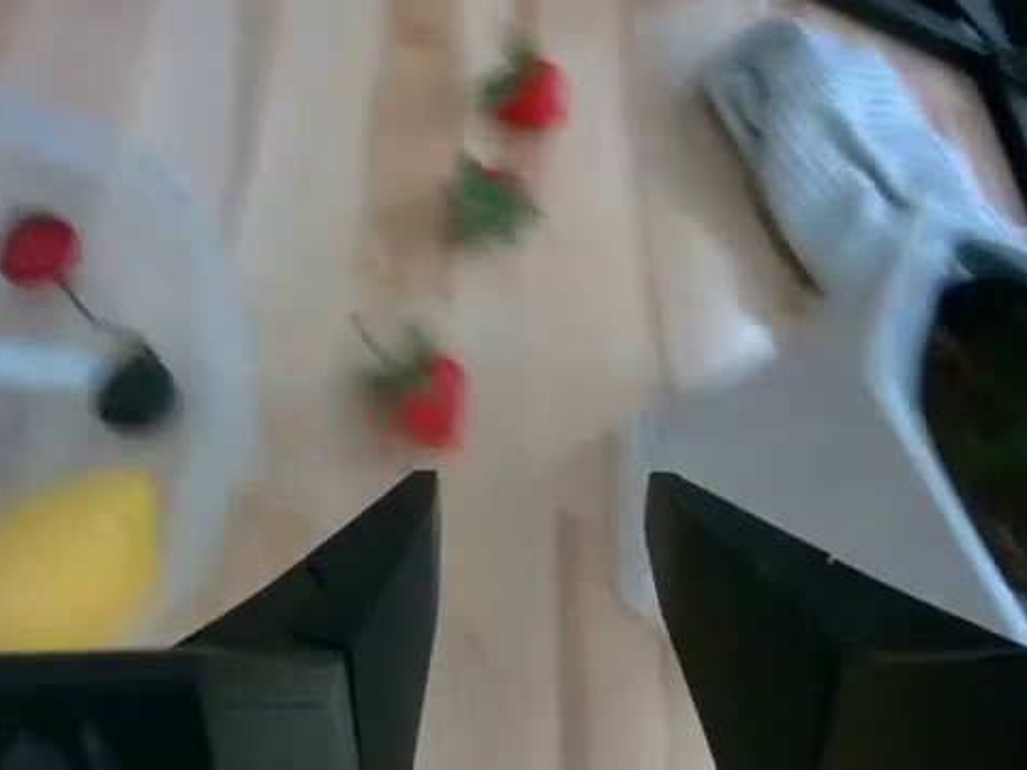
The real width of the strawberry at column 525, row 93 is roughly 3.6 centimeters.
